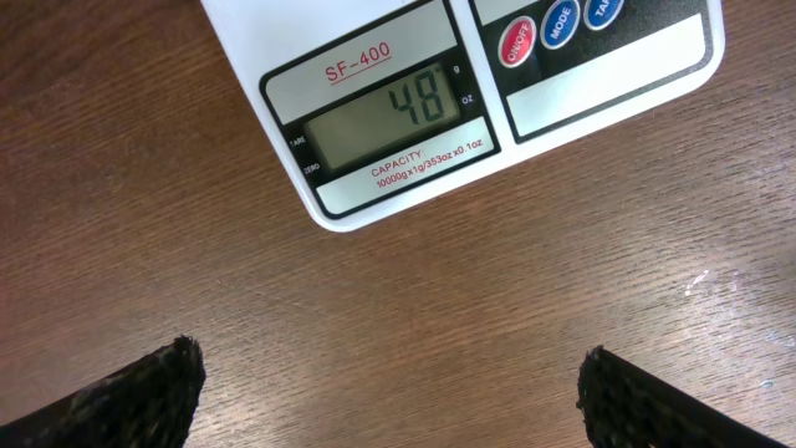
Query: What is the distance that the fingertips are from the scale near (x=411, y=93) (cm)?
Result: 8.9cm.
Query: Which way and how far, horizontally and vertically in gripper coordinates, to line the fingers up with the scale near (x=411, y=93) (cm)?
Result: 0.5cm right, 5.2cm up.
